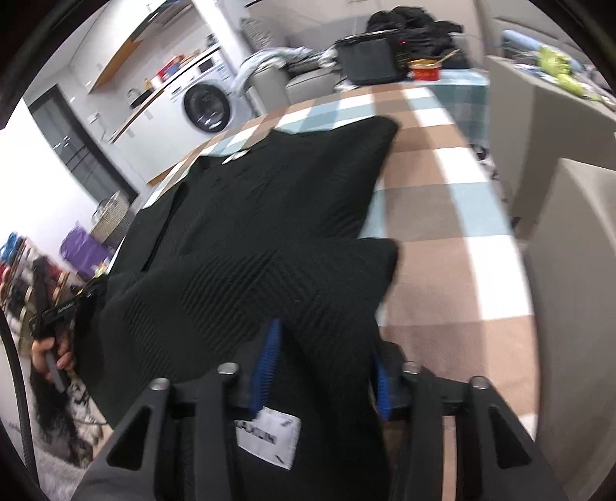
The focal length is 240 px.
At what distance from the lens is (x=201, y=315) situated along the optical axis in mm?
155

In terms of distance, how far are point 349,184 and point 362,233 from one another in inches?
1.99

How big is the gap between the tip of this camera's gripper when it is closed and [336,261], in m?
0.041

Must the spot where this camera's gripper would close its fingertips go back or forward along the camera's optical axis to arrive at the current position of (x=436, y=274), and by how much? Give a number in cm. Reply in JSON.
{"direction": "forward", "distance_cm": 2.6}

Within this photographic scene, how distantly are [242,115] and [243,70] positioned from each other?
495 mm

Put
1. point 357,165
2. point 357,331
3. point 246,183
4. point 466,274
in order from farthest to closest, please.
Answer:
point 246,183
point 357,165
point 466,274
point 357,331

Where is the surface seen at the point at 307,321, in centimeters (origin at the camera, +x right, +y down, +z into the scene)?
(-0.6, 2.9, 12.3)

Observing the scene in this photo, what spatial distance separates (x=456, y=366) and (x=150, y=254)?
1.307 ft

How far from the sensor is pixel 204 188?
0.356 metres

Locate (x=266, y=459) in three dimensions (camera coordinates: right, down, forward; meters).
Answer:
(-0.034, 0.127, 0.115)

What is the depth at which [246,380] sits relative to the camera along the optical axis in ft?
0.246

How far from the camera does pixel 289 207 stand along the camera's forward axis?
23.1 centimetres

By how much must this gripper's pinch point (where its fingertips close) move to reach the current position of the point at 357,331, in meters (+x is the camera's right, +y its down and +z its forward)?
(0.018, -0.005, -0.018)

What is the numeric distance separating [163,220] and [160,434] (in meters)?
0.398

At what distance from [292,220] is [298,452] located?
19.1cm

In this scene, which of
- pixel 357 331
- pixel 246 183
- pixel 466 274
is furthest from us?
pixel 246 183

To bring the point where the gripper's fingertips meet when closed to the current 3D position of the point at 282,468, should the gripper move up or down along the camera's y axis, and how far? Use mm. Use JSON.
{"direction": "down", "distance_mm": 92}

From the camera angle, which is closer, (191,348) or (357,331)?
(357,331)

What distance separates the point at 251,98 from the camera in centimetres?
137.0

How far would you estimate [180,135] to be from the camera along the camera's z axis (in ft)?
5.765

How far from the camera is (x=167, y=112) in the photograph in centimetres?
152.7

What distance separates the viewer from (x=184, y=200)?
36.2 cm

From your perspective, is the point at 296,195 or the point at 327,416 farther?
the point at 296,195

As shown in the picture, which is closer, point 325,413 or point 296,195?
point 325,413

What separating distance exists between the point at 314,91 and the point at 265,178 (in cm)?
138.6

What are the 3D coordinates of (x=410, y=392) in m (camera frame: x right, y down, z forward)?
(0.032, 0.044, 0.069)

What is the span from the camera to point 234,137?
19.66 inches
